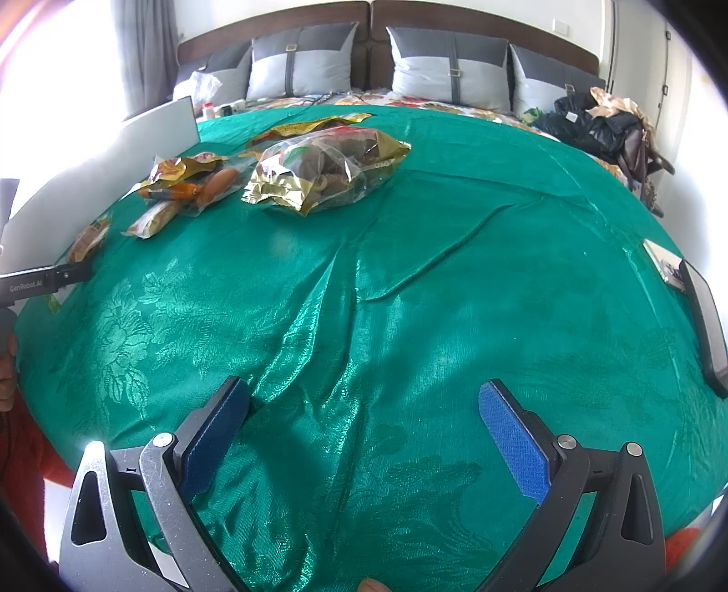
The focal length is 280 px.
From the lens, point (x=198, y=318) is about 14 cm away.
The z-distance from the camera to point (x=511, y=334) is 13 cm.
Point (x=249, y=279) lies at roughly 16 cm from the camera.
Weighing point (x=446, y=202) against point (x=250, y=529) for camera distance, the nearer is point (x=250, y=529).
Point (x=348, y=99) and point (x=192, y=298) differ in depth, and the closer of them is point (x=192, y=298).
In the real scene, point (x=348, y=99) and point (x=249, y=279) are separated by 111 cm, point to point.
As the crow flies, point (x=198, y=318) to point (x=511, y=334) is 17 cm.
